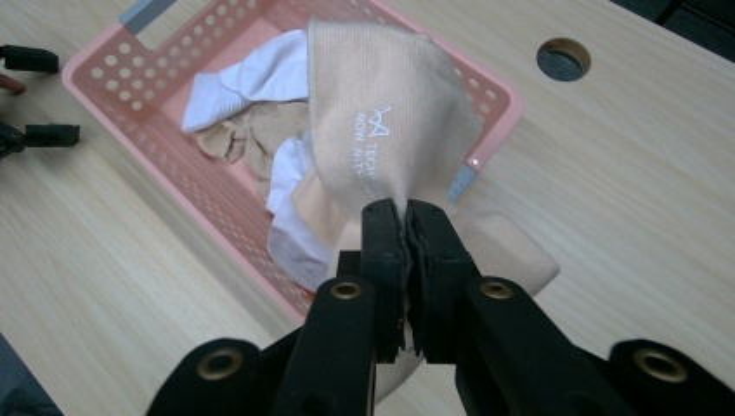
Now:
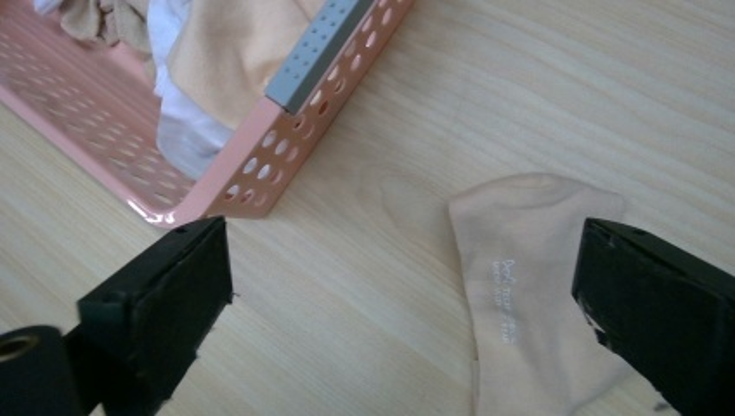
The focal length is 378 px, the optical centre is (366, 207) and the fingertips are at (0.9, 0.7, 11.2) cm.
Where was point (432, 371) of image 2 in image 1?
out of view
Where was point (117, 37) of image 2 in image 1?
[238, 157]
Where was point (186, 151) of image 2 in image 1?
[285, 256]
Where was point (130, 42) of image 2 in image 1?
[254, 168]
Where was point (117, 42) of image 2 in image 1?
[236, 160]
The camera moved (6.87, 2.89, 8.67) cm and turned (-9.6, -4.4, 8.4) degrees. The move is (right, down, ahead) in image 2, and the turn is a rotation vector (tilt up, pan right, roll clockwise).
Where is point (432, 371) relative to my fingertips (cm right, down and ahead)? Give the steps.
Same point in image 1: out of view, so can't triangulate
Estimated depth ≈ 19.9 cm
Right of the camera = (x - centre x) × depth / focal length = (432 - 366) × 19.9 / 378 = 3.5 cm
Down from the camera = (y - centre y) × depth / focal length = (371 - 207) × 19.9 / 378 = 8.6 cm
Offset = (right, down, depth) - fingertips = (3.5, 8.6, 19.9) - (0.9, 0.7, 11.2) = (2.6, 7.9, 8.7) cm
Between the fingers? no
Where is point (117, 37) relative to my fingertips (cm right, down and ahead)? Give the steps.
Same point in image 1: (238, 157)
Lens distortion: small
Corrected for the turn = (238, 157) rotated by (9.6, 4.4, -8.4) degrees = (255, 110)
Disparity in x = 255 - 117 = 138 px
Pixels from centre = 255 - 366 = -111 px
Depth = (focal length × move right - pixels from centre × move ahead) / disparity = (378 × 6.87 - (-111) × 8.67) / 138 = (2596.86 - (-962.37)) / 138 = 3559.23 / 138 = 25.8 cm
Right of the camera ≈ -17.2 cm
Down from the camera ≈ -11.8 cm
Offset = (right, down, depth) - fingertips = (-17.2, -11.8, 25.8) - (0.9, 0.7, 11.2) = (-18.1, -12.5, 14.6) cm
Between the fingers? no
